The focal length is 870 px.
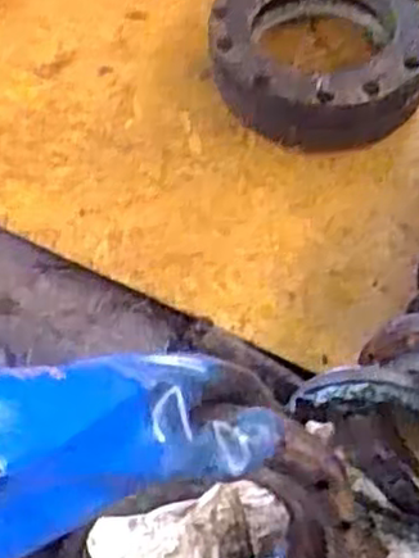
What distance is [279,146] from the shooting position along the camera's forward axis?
807mm

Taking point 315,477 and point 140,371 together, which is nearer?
point 140,371

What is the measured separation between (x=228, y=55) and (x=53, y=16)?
0.221 metres

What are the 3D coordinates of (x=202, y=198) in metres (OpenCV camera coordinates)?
(-0.007, -0.072, 0.773)

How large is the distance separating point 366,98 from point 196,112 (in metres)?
0.169

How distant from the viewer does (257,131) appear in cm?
81.5

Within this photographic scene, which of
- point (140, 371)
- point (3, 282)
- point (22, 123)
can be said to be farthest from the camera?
point (22, 123)

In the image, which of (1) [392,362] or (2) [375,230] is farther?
(2) [375,230]

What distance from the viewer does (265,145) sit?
2.651 ft

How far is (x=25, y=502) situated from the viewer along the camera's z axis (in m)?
0.371

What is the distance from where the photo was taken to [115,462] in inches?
16.08

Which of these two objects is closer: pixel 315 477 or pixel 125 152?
pixel 315 477

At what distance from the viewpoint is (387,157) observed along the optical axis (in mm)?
803

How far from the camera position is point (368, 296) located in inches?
28.12

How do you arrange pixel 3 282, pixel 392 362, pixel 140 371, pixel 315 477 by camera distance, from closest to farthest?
pixel 140 371
pixel 315 477
pixel 392 362
pixel 3 282

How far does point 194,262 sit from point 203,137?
0.140m

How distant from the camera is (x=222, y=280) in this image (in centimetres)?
72.8

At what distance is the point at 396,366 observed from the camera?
552mm

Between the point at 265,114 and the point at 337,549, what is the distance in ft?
1.314

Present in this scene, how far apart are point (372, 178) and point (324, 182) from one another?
4.3cm

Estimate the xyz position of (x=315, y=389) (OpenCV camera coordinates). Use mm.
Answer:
(67, 70, 558)

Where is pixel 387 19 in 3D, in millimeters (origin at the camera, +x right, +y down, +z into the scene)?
(172, -252, 852)

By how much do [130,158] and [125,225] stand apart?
7.6 centimetres
